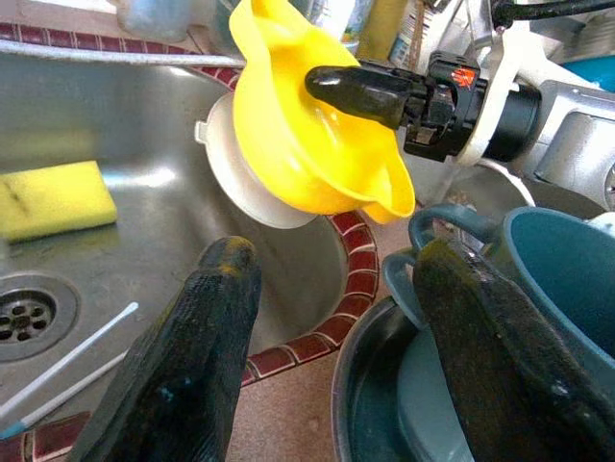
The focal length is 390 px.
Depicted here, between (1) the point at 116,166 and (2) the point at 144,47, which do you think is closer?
(2) the point at 144,47

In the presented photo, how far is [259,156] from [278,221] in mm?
50

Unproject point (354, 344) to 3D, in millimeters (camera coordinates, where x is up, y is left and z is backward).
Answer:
(-46, -19, -156)

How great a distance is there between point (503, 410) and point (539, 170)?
207 millimetres

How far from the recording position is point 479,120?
0.218 meters

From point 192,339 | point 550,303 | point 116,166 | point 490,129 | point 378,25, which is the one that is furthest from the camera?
point 378,25

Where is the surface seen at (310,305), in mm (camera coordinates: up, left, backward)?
(-60, -3, -310)

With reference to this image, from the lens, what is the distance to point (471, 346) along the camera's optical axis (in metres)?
0.073

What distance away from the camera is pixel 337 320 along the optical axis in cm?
20.3

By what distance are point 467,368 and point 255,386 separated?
4.22 inches

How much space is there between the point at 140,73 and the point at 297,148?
0.255m

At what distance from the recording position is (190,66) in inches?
14.54

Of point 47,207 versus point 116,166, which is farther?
point 116,166

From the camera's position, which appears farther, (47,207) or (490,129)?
(47,207)

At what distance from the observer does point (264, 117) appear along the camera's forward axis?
0.614ft

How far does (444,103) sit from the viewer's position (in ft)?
0.721

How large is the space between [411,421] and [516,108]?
0.181m

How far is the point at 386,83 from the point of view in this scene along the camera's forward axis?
23.0cm

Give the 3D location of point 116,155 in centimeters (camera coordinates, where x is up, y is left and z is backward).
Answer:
(8.1, 20.2, -40.9)

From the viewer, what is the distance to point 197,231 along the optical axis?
0.416 m

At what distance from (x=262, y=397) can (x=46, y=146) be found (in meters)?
0.347

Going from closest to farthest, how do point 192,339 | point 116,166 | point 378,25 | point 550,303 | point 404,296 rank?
point 192,339 < point 550,303 < point 404,296 < point 116,166 < point 378,25

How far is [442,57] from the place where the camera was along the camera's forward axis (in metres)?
0.227
